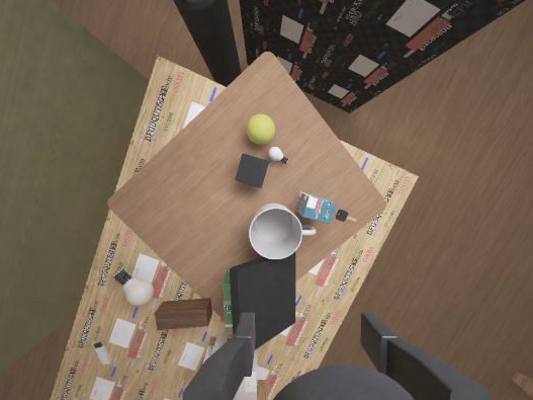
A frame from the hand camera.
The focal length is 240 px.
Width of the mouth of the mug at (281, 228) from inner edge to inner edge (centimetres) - 8.4 centimeters
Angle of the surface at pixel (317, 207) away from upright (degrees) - 90°
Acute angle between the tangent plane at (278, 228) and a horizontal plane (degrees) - 0°
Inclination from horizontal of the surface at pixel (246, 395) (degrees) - 0°
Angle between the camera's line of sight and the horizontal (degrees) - 83°
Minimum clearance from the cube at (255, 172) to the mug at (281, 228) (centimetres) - 3.3 centimeters
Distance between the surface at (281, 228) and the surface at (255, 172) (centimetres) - 12.7 centimeters
